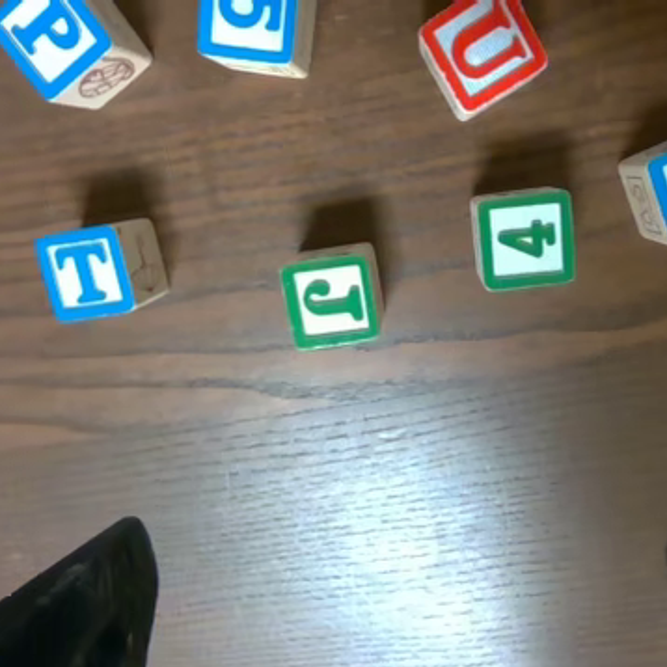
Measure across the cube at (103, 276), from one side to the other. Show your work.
Real size ≈ 3.0 cm
Edges: (94, 228), (111, 315)
Size in the image = √((111 − 94)² + (315 − 228)²) = 89 px
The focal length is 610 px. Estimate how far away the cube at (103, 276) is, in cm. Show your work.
Distance = focal length × real size / size in the image = 610 × 3.0 / 89 = 20.6 cm
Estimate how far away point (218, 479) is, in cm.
25.9
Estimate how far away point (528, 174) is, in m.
0.220
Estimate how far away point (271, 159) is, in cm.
22.3
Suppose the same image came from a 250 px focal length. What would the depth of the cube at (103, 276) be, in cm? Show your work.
Distance = focal length × real size / size in the image = 250 × 3.0 / 89 = 8.4 cm
